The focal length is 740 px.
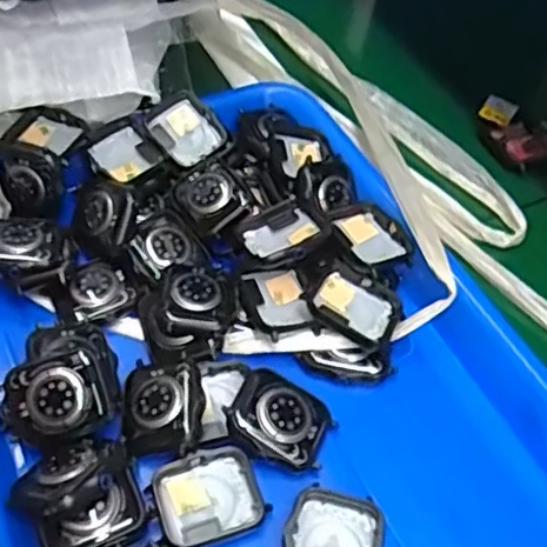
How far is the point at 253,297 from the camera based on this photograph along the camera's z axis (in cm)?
37.2

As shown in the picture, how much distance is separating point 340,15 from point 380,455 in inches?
34.43

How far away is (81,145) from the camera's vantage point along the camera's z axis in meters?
0.392

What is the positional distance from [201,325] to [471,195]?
0.650 feet

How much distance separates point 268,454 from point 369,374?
0.066 meters

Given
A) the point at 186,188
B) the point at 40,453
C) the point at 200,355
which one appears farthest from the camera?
the point at 186,188

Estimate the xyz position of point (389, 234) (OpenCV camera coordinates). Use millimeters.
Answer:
(60, -20, 392)

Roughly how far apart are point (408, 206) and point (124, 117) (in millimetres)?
168

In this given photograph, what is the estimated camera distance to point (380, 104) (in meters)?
0.497

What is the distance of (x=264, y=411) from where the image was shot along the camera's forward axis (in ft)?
1.078

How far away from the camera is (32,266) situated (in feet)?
1.178

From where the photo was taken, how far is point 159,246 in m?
0.383

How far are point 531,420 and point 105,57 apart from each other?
0.914 feet

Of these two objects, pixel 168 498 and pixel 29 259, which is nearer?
pixel 168 498

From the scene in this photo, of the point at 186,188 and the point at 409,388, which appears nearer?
the point at 409,388

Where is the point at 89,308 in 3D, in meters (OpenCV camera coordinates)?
(-0.092, 0.018, 0.366)

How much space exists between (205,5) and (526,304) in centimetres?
23.6

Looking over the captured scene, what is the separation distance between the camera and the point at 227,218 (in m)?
0.392

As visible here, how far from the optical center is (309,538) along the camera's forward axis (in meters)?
0.314

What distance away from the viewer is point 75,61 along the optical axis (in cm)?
39.0

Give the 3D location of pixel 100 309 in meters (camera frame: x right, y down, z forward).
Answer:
(-0.087, 0.018, 0.366)

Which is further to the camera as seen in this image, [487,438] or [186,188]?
[186,188]

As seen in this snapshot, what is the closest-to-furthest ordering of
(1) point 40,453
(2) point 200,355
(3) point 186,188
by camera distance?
(1) point 40,453 < (2) point 200,355 < (3) point 186,188
